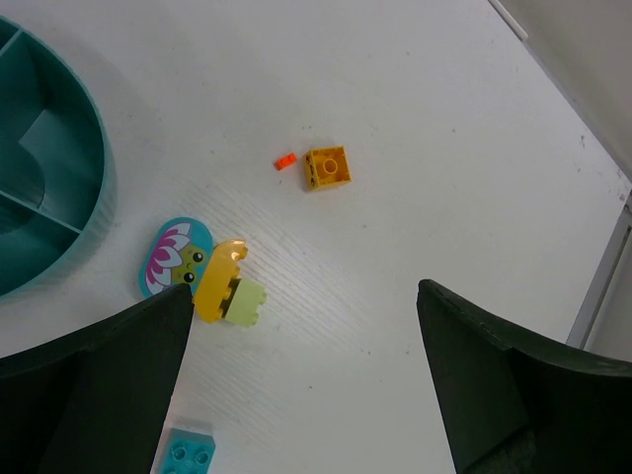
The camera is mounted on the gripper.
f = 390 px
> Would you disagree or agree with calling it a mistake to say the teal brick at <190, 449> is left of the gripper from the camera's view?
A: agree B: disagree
B
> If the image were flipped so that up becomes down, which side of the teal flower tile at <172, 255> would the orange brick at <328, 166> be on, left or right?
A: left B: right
B
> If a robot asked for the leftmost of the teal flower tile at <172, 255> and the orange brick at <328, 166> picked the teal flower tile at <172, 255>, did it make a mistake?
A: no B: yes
A
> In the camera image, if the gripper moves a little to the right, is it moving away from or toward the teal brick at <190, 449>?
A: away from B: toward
A
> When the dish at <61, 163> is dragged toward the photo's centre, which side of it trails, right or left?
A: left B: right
A
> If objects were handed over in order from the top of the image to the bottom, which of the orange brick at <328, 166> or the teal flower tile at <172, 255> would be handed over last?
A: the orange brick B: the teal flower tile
B
